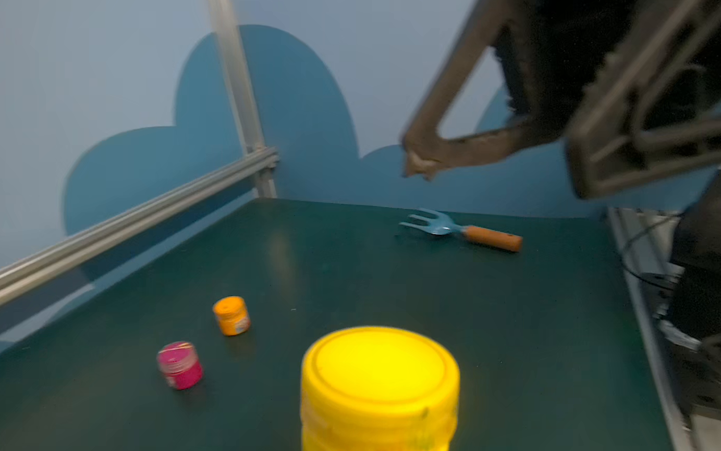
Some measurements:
If you stretched a string from the spot at (56, 328) straight to the spot at (208, 45), how long would it be?
(1) 51 centimetres (2) 100 centimetres
1

What's the z-distance of the spot at (77, 332) from the camera?
(1) 43 centimetres (2) 90 centimetres (3) 189 centimetres
1

How far does the lid at (379, 372) lie from the point of view of this shot?
(1) 3 centimetres (2) 6 centimetres (3) 4 centimetres
2

From the camera's point of view, is the spot at (315, 222) or the yellow paint jar at (379, 438) farther away?
(1) the yellow paint jar at (379, 438) (2) the spot at (315, 222)
2

Determine whether the spot at (56, 328) is positioned at a distance of less than 20 centimetres from the camera.
(1) Yes (2) No
2

